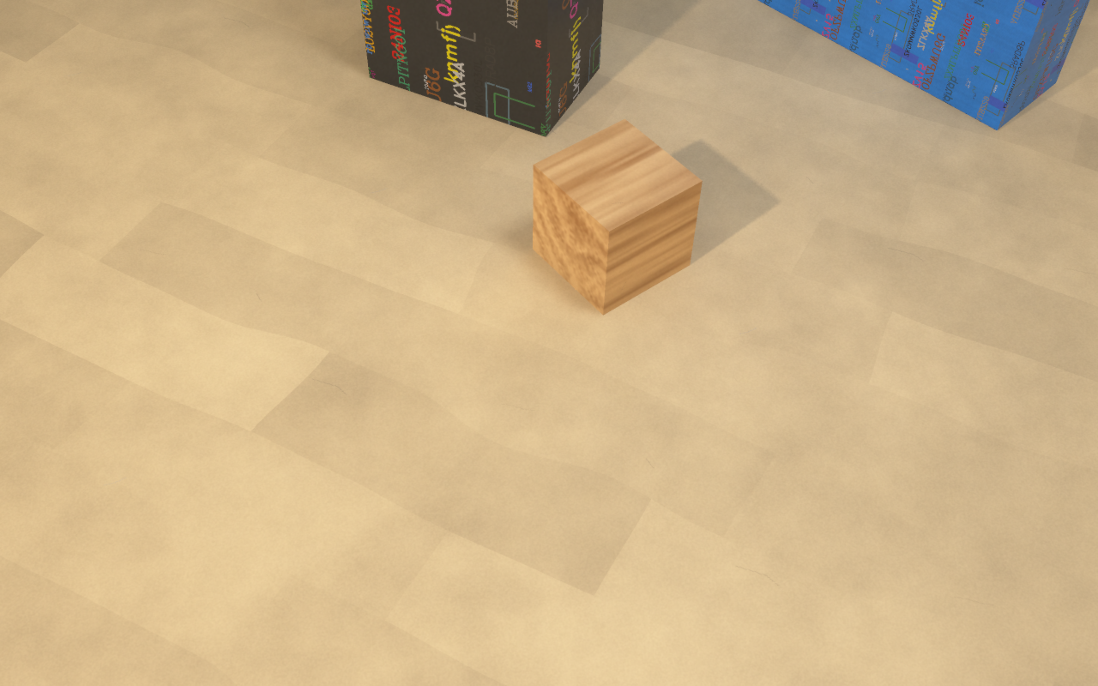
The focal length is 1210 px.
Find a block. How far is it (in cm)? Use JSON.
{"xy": [614, 214], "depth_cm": 49.1}
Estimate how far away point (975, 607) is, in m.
0.434
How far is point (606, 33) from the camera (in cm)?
65.6
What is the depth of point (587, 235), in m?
0.501
